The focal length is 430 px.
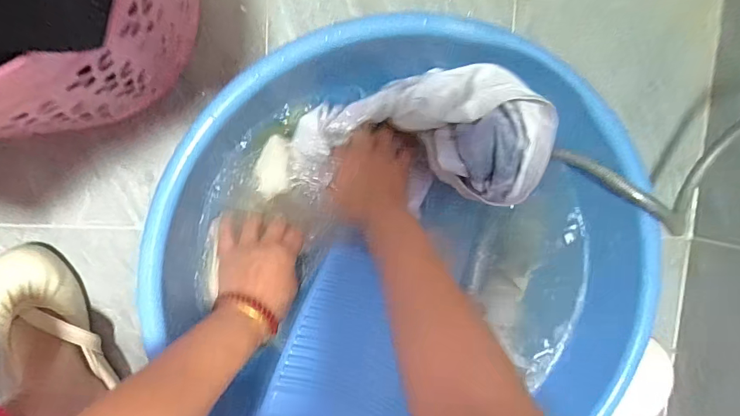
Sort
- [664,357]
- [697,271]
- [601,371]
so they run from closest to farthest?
[601,371] → [664,357] → [697,271]

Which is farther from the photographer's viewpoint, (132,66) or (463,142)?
(463,142)

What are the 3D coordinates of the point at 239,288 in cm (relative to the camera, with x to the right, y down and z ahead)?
(-12.2, 7.6, 39.9)

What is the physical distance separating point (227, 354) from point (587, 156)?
1.238 ft

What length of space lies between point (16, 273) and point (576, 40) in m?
0.731

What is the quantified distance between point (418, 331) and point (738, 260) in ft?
1.825

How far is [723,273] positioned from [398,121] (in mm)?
528

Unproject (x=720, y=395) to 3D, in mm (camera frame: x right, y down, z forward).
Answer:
(473, 255, 600)

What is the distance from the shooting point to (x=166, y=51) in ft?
1.245

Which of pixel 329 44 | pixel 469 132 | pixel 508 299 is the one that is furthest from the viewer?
pixel 508 299

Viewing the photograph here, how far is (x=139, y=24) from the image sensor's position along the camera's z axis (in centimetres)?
28.9

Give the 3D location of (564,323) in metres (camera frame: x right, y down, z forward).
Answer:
(0.229, 0.137, 0.518)

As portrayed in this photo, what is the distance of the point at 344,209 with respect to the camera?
42.9cm

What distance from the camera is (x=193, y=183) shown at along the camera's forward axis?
0.426m

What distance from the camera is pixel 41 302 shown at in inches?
18.27

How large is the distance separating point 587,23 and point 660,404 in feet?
1.629

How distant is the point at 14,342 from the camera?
46.2 cm

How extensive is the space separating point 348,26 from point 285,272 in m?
0.235

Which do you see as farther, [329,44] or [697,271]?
[697,271]

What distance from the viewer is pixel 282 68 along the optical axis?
366mm

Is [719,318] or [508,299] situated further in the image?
[719,318]

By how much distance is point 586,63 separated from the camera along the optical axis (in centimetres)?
58.6

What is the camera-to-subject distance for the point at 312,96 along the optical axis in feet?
1.499
